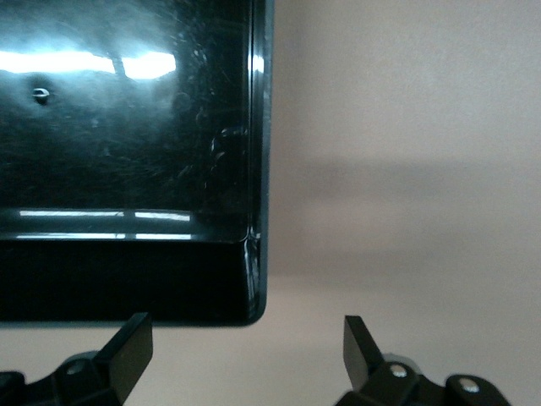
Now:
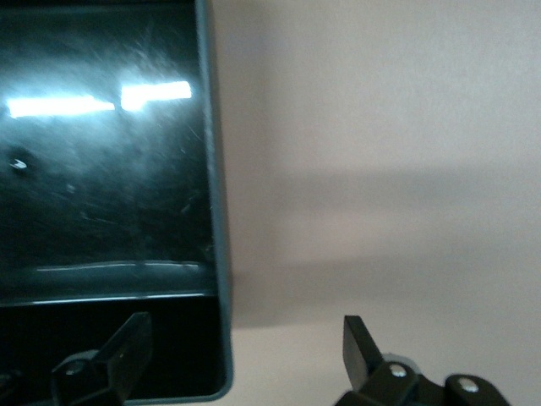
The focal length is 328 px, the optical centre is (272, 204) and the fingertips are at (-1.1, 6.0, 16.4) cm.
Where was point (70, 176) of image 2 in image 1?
[95, 109]
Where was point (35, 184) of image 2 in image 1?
[57, 115]
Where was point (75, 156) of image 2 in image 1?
[101, 90]
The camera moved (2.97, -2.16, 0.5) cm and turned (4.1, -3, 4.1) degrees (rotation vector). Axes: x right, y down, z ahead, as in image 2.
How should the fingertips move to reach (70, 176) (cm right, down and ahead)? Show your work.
Same point in image 1: (95, 109)
Lens distortion: small
Without the rotation = (95, 109) rotated by (-4.1, 3, -4.1) degrees = (114, 148)
Parallax in x = 114 - 70 = 44 px
Pixels from centre = 114 - 272 = -158 px
Depth = (focal length * move right - pixels from centre * move ahead) / parallax = (328 * 2.97 - (-158) * 0.5) / 44 = (974.16 - (-79)) / 44 = 1053.16 / 44 = 23.9 cm
Right of the camera ~ -14.9 cm
Down from the camera ~ -2.1 cm
Offset = (right, down, depth) - fingertips = (-14.9, -2.1, 23.9) - (-1.1, 6.0, 16.4) = (-13.8, -8.1, 7.5) cm
If I closed now, would that point be between the fingertips? no
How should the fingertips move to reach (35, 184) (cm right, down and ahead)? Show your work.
Same point in image 1: (57, 115)
Lens distortion: small
Without the rotation = (57, 115) rotated by (-4.1, 3, -4.1) degrees = (79, 156)
Parallax in x = 79 - 35 = 44 px
Pixels from centre = 79 - 272 = -193 px
Depth = (focal length * move right - pixels from centre * move ahead) / parallax = (328 * 2.97 - (-193) * 0.5) / 44 = (974.16 - (-96.5)) / 44 = 1070.66 / 44 = 24.3 cm
Right of the camera ~ -17.8 cm
Down from the camera ~ -1.5 cm
Offset = (right, down, depth) - fingertips = (-17.8, -1.5, 24.3) - (-1.1, 6.0, 16.4) = (-16.7, -7.5, 7.9) cm
If I closed now, would that point be between the fingertips? no
